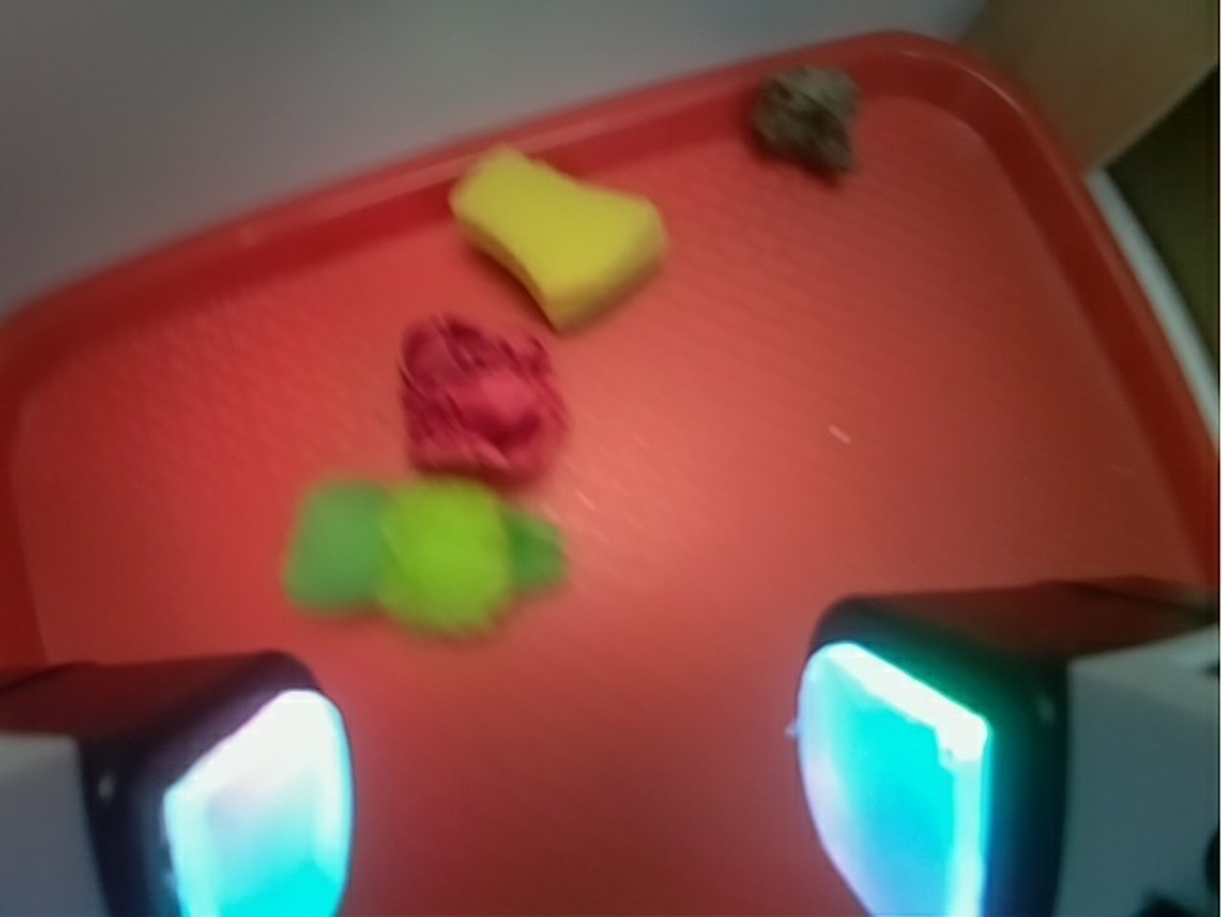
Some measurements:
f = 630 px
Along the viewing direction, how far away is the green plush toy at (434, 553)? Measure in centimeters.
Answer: Maybe 16.2 centimeters.
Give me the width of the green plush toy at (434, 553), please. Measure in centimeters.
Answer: About 4.0 centimeters.
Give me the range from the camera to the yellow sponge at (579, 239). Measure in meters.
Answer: 0.189 meters from the camera.
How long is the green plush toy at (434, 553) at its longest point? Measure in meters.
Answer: That's around 0.075 meters.
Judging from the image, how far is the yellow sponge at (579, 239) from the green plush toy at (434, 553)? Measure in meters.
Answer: I'd say 0.102 meters.
